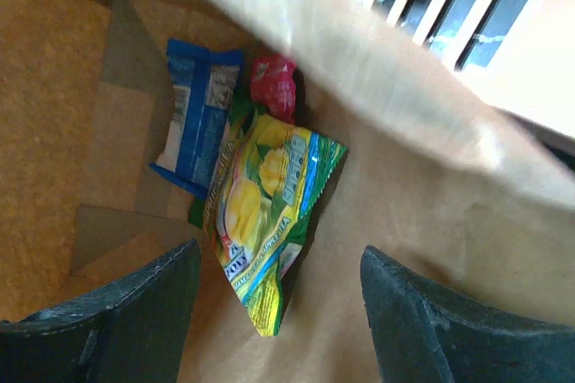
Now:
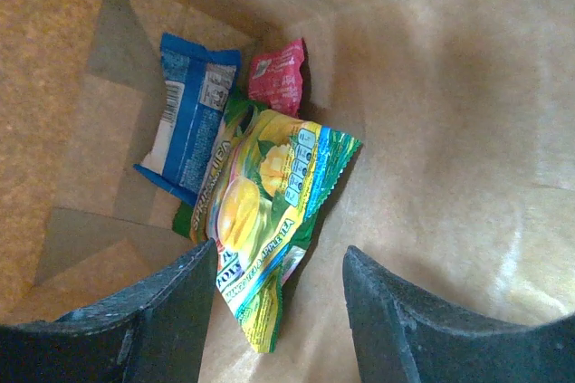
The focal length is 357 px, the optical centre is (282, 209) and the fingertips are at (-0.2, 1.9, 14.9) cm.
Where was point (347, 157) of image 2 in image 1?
[333, 163]
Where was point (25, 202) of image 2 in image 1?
[56, 203]
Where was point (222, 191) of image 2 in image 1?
[227, 189]
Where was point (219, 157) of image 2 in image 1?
[225, 157]
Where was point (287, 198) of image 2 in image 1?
[284, 198]
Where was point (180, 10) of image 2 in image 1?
[183, 15]
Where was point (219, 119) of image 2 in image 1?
[225, 118]
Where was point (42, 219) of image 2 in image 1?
[71, 217]
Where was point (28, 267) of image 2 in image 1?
[63, 260]
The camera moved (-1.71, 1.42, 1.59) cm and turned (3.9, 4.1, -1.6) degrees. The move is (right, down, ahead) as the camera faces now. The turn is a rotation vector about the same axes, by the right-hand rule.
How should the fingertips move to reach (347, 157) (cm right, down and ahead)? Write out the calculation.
In image 1: (333, 163)
Lens distortion: small
Corrected for the turn = (333, 163) rotated by (-3.9, -4.1, 1.6) degrees = (308, 189)
Parallax in x = 308 - 347 = -39 px
Pixels from centre = 308 - 282 = 26 px
Depth = (focal length · move right - pixels from centre · move ahead) / parallax = (357 · (-1.71) - 26 · 1.59) / (-39) = (-610.47 - 41.34) / (-39) = -651.81 / (-39) = 16.7 cm
Right of the camera = (x - centre x) · depth / focal length = (347 - 282) · 16.7 / 357 = 3.0 cm
Down from the camera = (y - centre y) · depth / focal length = (157 - 209) · 16.7 / 357 = -2.4 cm
Offset = (right, down, depth) - fingertips = (3.0, -2.4, 16.7) - (-0.2, 1.9, 14.9) = (3.2, -4.3, 1.8) cm
Between the fingers? no
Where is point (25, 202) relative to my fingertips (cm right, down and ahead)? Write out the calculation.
In image 1: (56, 203)
Lens distortion: small
Corrected for the turn = (56, 203) rotated by (-3.9, -4.1, 1.6) degrees = (18, 221)
Parallax in y = 221 - 202 = 19 px
Pixels from centre = 221 - 209 = 12 px
Depth = (focal length · move down - pixels from centre · move ahead) / parallax = (357 · 1.42 - 12 · 1.59) / 19 = (506.94 - 19.08) / 19 = 487.86 / 19 = 25.7 cm
Right of the camera ≈ -18.8 cm
Down from the camera ≈ -0.5 cm
Offset = (right, down, depth) - fingertips = (-18.8, -0.5, 25.7) - (-0.2, 1.9, 14.9) = (-18.6, -2.4, 10.8) cm
Between the fingers? no
